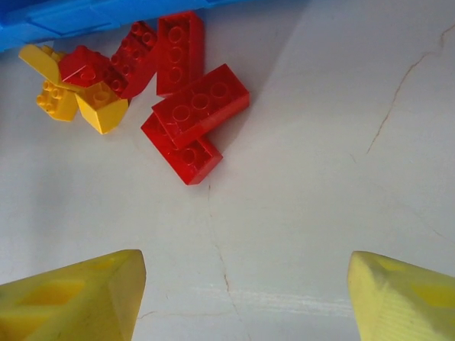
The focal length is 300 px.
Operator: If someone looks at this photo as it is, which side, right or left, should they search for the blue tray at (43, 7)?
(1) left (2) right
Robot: 1
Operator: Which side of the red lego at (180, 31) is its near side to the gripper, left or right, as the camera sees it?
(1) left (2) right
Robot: 2
